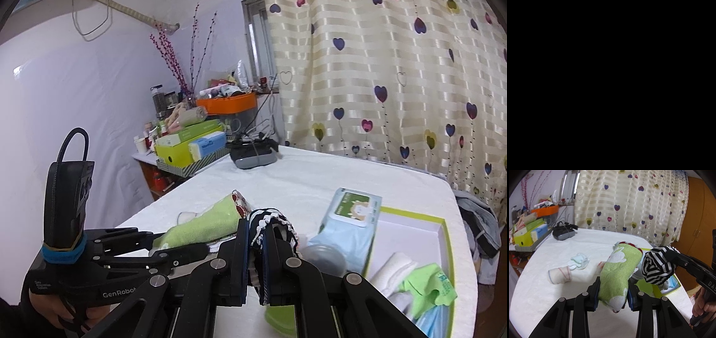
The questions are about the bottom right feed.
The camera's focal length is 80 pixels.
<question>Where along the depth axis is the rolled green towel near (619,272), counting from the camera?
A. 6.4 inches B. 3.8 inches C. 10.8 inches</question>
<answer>B</answer>
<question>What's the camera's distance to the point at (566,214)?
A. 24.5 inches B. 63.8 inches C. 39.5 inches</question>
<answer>A</answer>
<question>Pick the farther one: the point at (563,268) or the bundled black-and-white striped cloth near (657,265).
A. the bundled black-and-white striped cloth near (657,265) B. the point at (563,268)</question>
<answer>B</answer>
